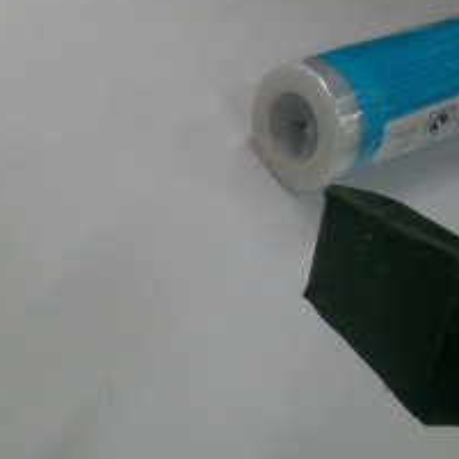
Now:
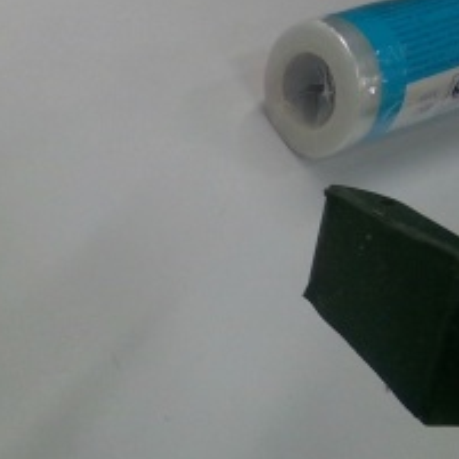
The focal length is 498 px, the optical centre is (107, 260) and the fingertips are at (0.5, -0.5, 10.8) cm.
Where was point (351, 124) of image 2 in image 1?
[334, 160]
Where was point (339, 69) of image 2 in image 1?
[320, 108]
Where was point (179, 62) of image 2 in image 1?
[171, 97]
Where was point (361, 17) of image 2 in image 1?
[341, 59]
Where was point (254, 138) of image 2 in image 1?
[243, 169]
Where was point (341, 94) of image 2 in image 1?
[323, 131]
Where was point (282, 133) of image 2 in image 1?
[269, 166]
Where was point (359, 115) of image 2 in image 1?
[341, 151]
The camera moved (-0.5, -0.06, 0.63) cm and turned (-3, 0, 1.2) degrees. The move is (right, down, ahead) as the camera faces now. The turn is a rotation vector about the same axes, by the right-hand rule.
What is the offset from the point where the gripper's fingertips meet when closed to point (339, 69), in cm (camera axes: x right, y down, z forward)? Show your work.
Same point in image 1: (320, 108)
Lens distortion: small
Without the rotation = (320, 108) rotated by (3, 0, -1.2) degrees = (320, 74)
Shift in x = 320 - 339 = -19 px
Pixels from centre = 320 - 107 = 213 px
Depth = (focal length * move right - pixels from centre * move ahead) / shift = (498 * (-0.5) - 213 * 0.63) / (-19) = (-249 - 134.19) / (-19) = -383.19 / (-19) = 20.2 cm
Right of the camera = (x - centre x) * depth / focal length = (339 - 107) * 20.2 / 498 = 9.4 cm
Down from the camera = (y - centre y) * depth / focal length = (69 - 260) * 20.2 / 498 = -7.7 cm
Offset = (right, down, depth) - fingertips = (9.4, -7.7, 20.2) - (0.5, -0.5, 10.8) = (8.9, -7.2, 9.4) cm
Between the fingers? no
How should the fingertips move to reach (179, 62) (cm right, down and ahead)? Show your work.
Same point in image 1: (171, 97)
Lens distortion: small
Without the rotation = (171, 97) rotated by (3, 0, -1.2) degrees = (168, 66)
Shift in x = 168 - 179 = -11 px
Pixels from centre = 168 - 107 = 61 px
Depth = (focal length * move right - pixels from centre * move ahead) / shift = (498 * (-0.5) - 61 * 0.63) / (-11) = (-249 - 38.43) / (-11) = -287.43 / (-11) = 26.1 cm
Right of the camera = (x - centre x) * depth / focal length = (179 - 107) * 26.1 / 498 = 3.8 cm
Down from the camera = (y - centre y) * depth / focal length = (62 - 260) * 26.1 / 498 = -10.4 cm
Offset = (right, down, depth) - fingertips = (3.8, -10.4, 26.1) - (0.5, -0.5, 10.8) = (3.3, -9.9, 15.3) cm
Between the fingers? no
